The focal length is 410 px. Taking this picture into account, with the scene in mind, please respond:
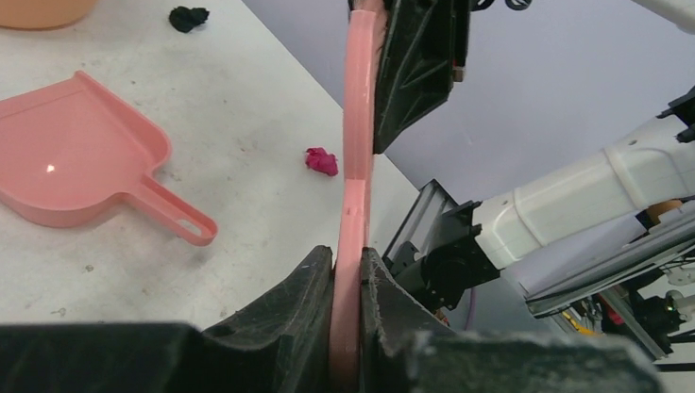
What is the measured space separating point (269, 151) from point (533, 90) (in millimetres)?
414

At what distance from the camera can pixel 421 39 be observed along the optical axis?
23.3cm

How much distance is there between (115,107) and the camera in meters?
0.39

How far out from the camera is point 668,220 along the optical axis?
601mm

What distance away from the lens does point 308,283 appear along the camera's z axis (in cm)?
10.4

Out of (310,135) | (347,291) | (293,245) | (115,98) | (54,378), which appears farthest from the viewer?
(310,135)

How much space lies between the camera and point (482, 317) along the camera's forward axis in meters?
0.61

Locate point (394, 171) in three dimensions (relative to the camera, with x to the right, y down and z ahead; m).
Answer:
(0.080, -0.041, 0.693)

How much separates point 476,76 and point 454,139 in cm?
11.0

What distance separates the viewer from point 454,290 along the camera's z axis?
43.1cm

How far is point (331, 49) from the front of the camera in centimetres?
71.8

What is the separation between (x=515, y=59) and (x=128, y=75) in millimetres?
523

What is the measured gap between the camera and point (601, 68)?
57.6 centimetres

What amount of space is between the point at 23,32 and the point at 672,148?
0.57 m

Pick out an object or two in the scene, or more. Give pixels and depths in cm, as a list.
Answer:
- pink brush (358, 164): 15.3 cm
- pink dustpan (58, 155): 34.0 cm

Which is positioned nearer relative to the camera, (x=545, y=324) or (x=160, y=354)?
(x=160, y=354)

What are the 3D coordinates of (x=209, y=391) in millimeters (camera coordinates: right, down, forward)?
(-14, 19, 40)
